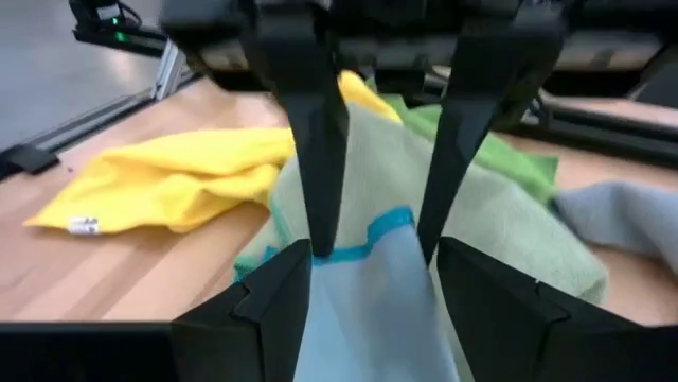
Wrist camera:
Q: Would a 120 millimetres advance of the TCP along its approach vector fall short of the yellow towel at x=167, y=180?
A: Yes
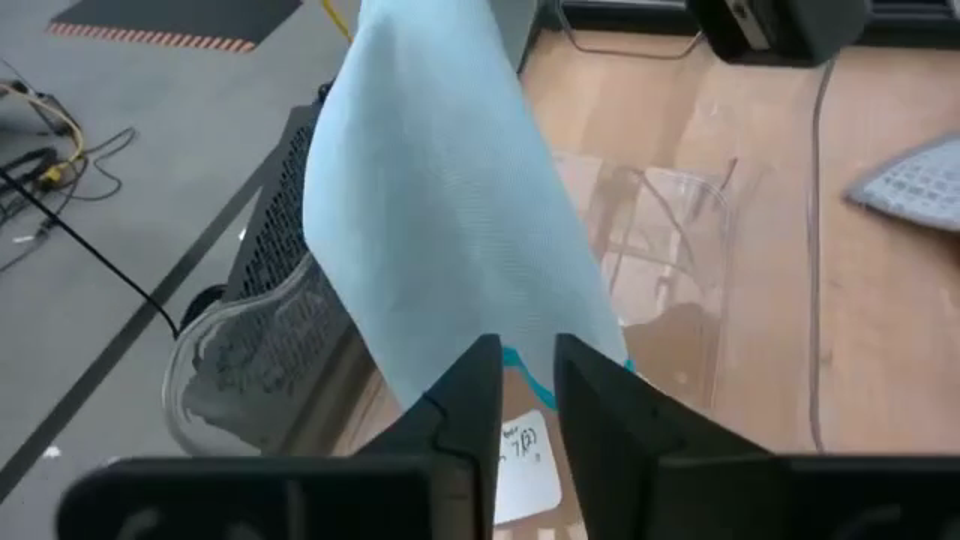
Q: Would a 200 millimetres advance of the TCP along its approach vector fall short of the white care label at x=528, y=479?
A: No
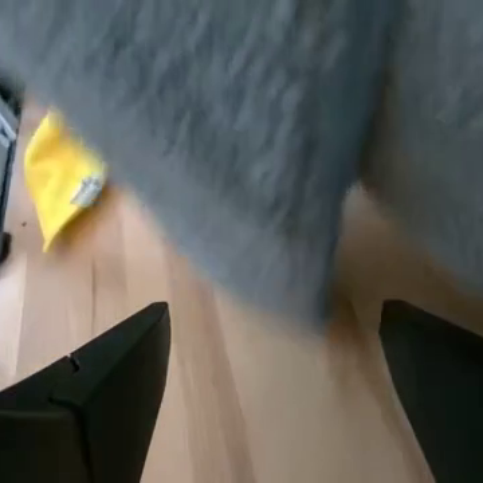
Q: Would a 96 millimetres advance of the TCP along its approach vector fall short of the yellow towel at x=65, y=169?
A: Yes
